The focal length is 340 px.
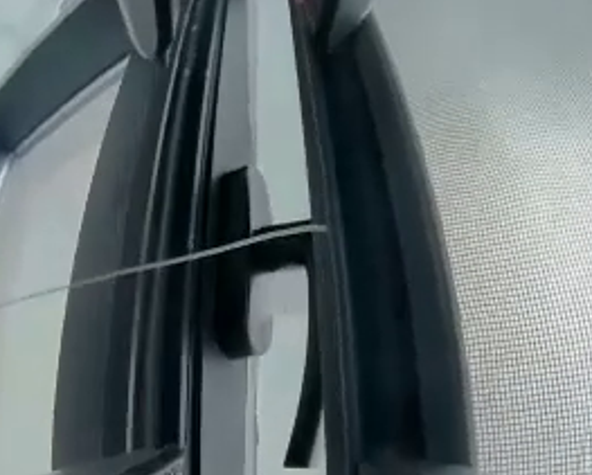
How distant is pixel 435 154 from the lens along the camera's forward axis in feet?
0.697

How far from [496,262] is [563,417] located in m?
0.088

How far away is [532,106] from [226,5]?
0.281 metres

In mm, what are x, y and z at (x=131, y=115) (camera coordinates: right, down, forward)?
(-122, -95, 238)

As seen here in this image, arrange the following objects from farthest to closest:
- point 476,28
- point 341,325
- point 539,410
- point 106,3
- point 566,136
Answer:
point 106,3 > point 476,28 > point 566,136 > point 539,410 > point 341,325

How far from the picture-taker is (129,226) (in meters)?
0.181

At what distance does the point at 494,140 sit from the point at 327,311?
166mm

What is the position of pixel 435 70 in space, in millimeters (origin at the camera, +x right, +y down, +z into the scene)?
(104, -125, 238)

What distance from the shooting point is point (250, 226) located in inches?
7.56

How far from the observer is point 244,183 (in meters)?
0.204

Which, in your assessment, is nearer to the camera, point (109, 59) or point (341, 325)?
point (341, 325)

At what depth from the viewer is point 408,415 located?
9.9 centimetres

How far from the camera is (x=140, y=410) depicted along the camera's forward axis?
0.138m

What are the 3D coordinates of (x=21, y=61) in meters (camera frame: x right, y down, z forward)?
(-0.438, -0.304, 0.434)

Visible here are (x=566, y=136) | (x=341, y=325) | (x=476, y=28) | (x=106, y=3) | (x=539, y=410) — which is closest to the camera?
(x=341, y=325)

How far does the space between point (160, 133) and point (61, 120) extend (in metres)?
0.524

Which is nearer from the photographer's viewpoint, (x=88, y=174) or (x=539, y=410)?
(x=539, y=410)

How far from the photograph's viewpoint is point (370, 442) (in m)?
0.099

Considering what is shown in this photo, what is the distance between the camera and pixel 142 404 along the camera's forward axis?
0.139 m

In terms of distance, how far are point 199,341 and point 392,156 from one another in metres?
0.123

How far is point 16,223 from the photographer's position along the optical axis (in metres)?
0.501

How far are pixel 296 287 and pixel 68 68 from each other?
575 mm

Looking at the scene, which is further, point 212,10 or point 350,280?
point 212,10
